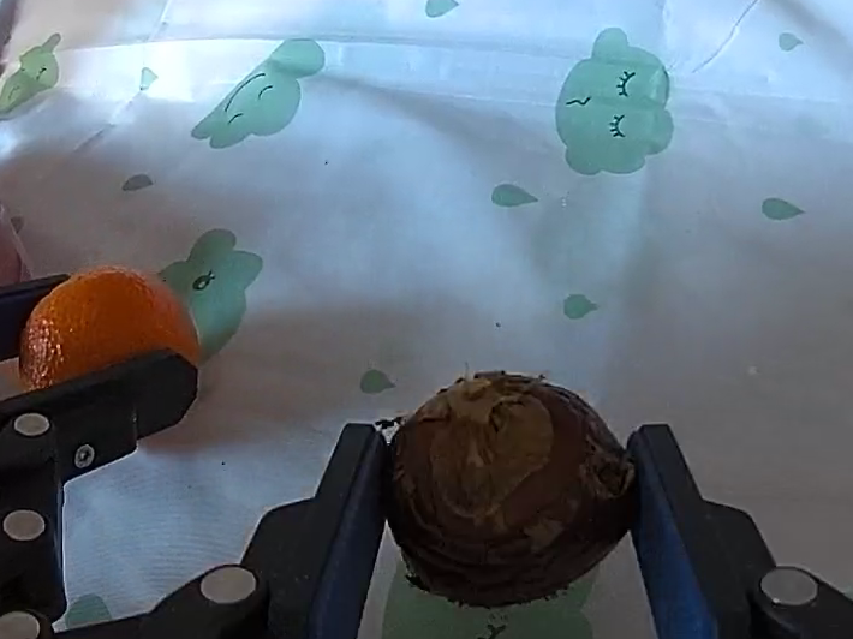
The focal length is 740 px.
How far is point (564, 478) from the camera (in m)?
0.105
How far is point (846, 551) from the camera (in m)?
0.135
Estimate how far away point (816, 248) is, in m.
0.209
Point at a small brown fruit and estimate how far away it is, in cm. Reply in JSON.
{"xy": [508, 491], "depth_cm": 10.4}
